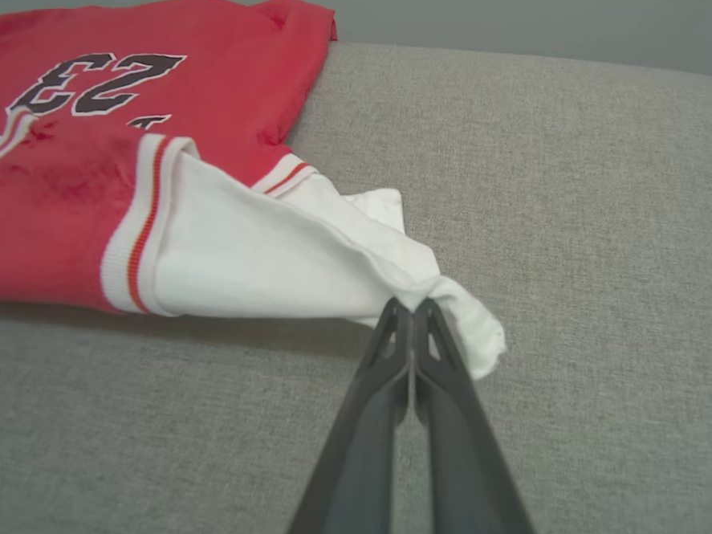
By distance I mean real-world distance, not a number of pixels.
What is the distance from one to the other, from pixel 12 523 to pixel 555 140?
0.966 ft

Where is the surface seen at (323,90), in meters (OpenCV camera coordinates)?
(-0.020, -0.114, 0.258)

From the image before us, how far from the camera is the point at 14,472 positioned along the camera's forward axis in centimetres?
14.8

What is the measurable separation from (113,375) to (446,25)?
1.644 ft

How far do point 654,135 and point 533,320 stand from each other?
0.156m

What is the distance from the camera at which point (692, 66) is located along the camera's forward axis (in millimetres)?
423

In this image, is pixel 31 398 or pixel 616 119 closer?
pixel 31 398

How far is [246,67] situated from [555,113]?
19.5 centimetres

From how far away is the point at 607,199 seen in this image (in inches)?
7.51

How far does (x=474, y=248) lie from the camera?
17.9 cm

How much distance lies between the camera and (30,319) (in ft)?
0.588

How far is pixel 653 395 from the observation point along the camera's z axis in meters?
0.141

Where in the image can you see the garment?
[44, 184]

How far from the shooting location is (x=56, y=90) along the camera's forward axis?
0.818 ft

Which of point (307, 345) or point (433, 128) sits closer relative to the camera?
point (307, 345)

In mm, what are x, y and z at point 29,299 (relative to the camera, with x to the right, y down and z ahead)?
(-132, 13, 169)

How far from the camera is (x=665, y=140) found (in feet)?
0.702

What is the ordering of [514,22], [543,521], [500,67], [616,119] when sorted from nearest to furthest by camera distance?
[543,521] → [616,119] → [500,67] → [514,22]
